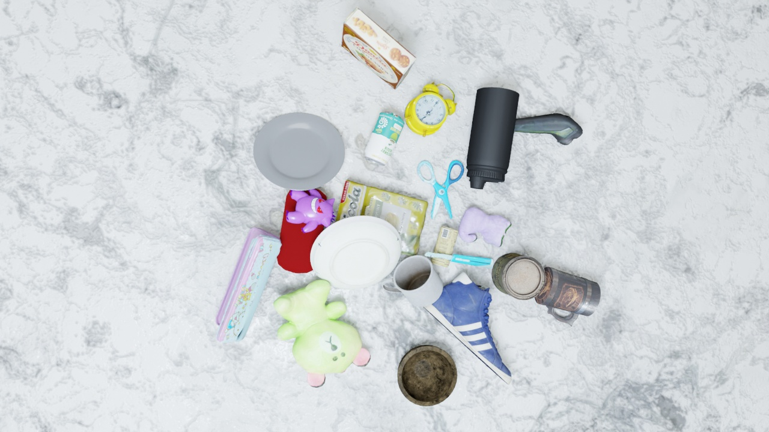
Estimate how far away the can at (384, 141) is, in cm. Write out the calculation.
Endpoints: (393, 114), (374, 161)
Real size ≈ 10.4 cm
Apparent size = √((393 - 374)² + (161 - 114)²) = 51 px
Focal length ≈ 550 px
Depth = focal length × real size / apparent size = 550 × 10.4 / 51 = 112.2 cm
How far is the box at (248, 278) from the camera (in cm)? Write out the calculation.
Endpoints: (268, 233), (225, 341)
Real size ≈ 22.3 cm
Apparent size = √((268 - 225)² + (341 - 233)²) = 116 px
Depth = focal length × real size / apparent size = 550 × 22.3 / 116 = 105.7 cm
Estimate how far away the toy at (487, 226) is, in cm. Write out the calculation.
Endpoints: (460, 220), (503, 236)
Real size ≈ 9.5 cm
Apparent size = √((503 - 460)² + (236 - 220)²) = 46 px
Depth = focal length × real size / apparent size = 550 × 9.5 / 46 = 113.6 cm
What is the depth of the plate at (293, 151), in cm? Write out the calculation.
Endpoints: (253, 151), (344, 151)
Real size ≈ 18.0 cm
Apparent size = 344 - 253 = 91 px
Depth = focal length × real size / apparent size = 550 × 18.0 / 91 = 108.8 cm
